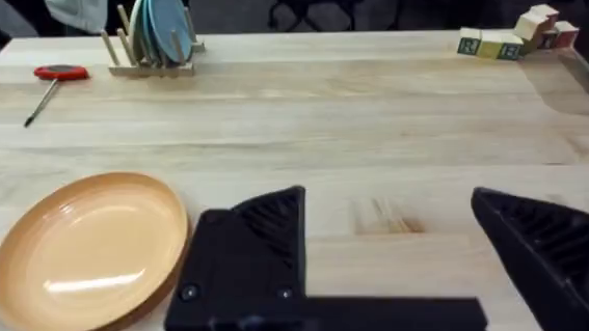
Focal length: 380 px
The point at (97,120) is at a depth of 52.4 cm.
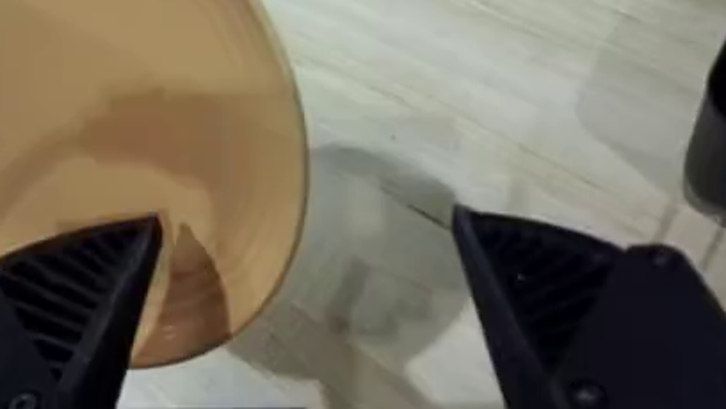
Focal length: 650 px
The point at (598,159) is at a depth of 39.8 cm.
